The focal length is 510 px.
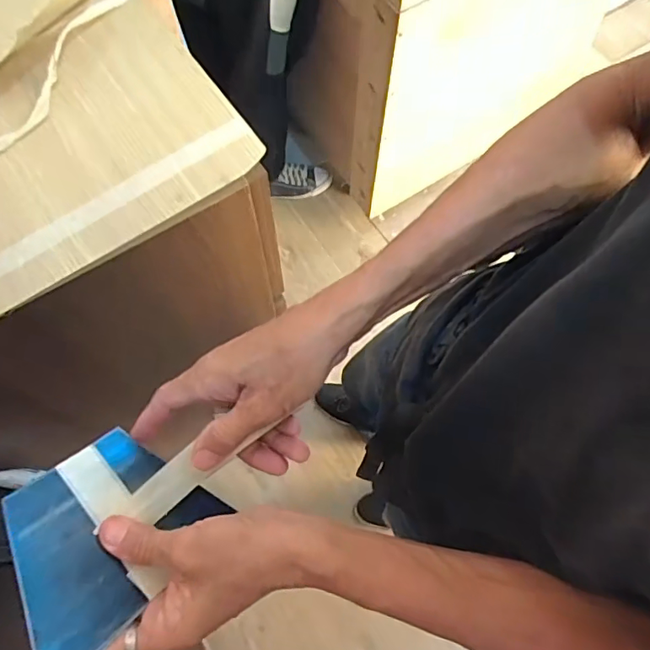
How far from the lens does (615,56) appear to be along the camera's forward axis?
1.733 meters

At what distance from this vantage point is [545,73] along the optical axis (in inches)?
59.59

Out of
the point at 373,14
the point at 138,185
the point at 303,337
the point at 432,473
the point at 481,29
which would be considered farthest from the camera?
the point at 481,29

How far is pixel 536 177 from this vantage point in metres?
0.324

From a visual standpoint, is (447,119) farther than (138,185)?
Yes

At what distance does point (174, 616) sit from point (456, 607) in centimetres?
16.5

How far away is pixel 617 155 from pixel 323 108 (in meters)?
1.126

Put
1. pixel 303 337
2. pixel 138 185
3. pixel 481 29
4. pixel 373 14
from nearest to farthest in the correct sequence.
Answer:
pixel 303 337, pixel 138 185, pixel 373 14, pixel 481 29

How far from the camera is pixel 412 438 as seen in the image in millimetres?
403

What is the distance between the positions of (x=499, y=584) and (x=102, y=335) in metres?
0.476

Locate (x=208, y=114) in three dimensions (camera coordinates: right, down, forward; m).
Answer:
(-0.123, -0.221, 0.551)

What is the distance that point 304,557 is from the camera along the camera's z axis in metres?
0.293

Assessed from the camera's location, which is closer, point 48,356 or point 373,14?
point 48,356

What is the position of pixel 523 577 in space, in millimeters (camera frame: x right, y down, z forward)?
(127, 163, 324)

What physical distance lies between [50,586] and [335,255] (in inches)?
53.57

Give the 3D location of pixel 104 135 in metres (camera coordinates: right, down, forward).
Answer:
(-0.226, -0.194, 0.534)

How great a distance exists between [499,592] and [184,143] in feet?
1.622

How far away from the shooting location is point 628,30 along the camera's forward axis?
1.693 metres

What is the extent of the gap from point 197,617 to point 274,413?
0.122 m

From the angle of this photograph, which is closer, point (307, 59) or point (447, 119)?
point (307, 59)

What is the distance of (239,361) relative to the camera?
0.309 m

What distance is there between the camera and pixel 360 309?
30.7cm

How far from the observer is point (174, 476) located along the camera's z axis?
0.338 m
